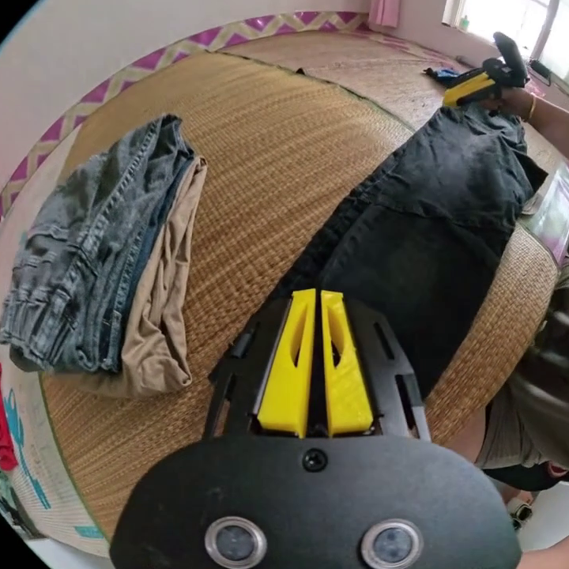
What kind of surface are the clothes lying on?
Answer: A woven straw-like mat
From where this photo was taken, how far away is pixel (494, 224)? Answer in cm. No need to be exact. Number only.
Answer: 31
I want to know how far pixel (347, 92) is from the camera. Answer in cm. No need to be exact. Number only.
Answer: 58
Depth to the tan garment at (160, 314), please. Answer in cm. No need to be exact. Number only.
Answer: 34
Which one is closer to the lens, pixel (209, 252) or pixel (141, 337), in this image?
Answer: pixel (141, 337)
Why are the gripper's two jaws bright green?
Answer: They're not green; they're yellow.
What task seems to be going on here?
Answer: Folding trousers
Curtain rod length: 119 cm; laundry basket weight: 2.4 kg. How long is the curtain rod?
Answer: 119 cm
